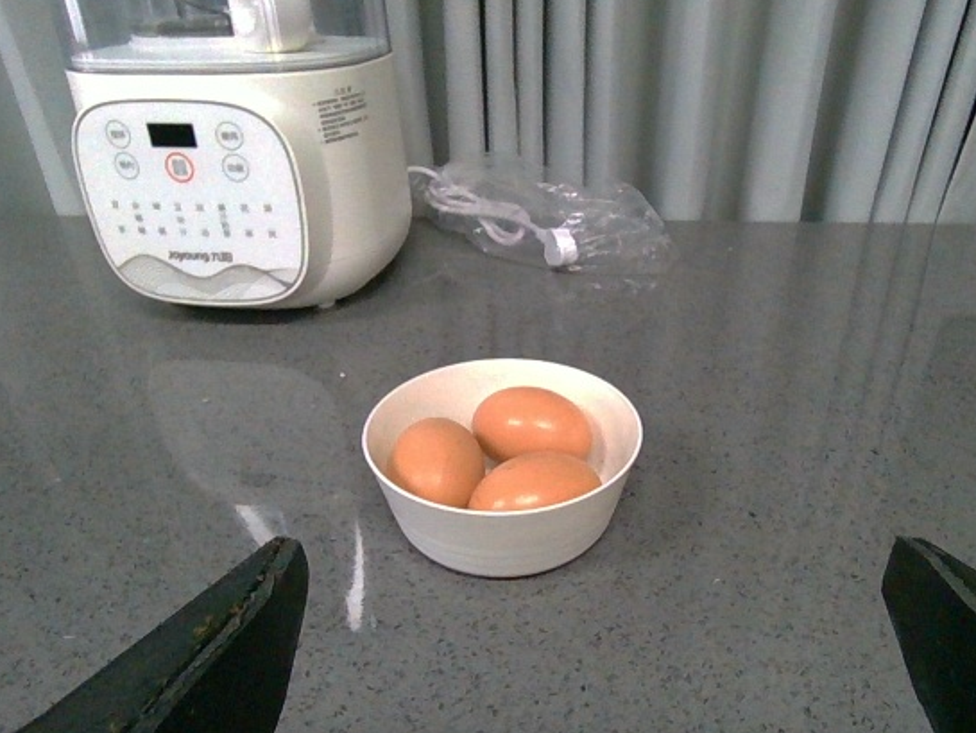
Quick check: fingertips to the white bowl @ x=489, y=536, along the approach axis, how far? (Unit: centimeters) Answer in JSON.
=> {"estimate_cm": 13}
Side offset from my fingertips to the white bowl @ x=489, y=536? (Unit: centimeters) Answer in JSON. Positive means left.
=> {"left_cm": 2}
